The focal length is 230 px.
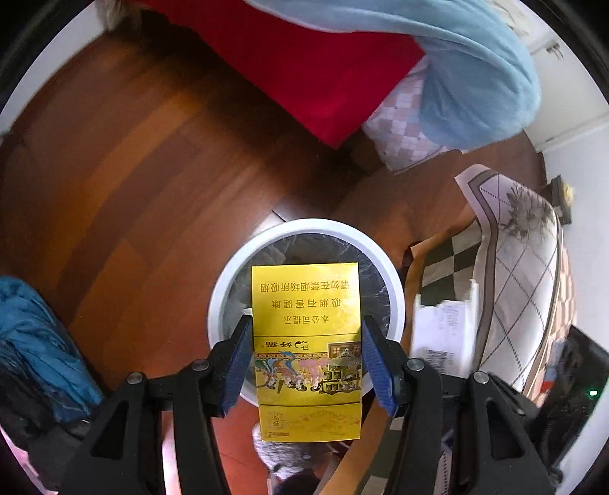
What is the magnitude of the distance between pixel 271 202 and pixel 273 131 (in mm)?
212

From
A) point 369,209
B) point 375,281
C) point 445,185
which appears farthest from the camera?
point 445,185

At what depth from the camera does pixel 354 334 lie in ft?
0.364

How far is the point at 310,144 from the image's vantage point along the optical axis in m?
0.590

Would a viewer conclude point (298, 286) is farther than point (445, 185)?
No

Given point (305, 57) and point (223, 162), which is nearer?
point (305, 57)

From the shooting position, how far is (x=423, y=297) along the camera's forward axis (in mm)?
428

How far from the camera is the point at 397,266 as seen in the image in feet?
2.041

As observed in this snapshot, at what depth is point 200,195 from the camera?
0.506 meters

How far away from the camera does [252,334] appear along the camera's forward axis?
0.111 metres

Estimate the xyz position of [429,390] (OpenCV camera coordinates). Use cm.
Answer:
(4.1, 4.4, 6.0)

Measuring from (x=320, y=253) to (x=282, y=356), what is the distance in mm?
248

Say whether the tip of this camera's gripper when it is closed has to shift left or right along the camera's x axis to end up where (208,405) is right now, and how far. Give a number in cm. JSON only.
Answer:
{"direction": "left", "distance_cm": 3.2}

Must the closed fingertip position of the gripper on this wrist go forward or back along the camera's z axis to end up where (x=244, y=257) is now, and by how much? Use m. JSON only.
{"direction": "forward", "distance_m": 0.113}

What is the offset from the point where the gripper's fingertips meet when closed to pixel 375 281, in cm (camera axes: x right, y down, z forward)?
(9.7, -0.2, 19.0)

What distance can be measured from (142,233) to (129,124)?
36.2 centimetres

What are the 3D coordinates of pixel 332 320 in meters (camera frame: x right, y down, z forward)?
(0.013, 0.030, 0.112)

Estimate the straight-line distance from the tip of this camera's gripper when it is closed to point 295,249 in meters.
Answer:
0.207

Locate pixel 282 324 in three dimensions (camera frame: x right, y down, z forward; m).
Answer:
(-0.012, 0.033, 0.112)

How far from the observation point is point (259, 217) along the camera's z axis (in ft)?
1.767

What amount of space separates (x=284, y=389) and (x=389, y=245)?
1.899 ft

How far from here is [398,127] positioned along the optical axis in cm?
34.7

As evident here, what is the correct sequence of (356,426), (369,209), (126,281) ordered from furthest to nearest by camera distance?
1. (369,209)
2. (126,281)
3. (356,426)

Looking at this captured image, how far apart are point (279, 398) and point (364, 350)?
50mm

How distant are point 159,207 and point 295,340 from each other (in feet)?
1.742

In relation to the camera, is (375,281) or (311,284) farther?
(375,281)

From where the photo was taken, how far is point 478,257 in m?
0.348
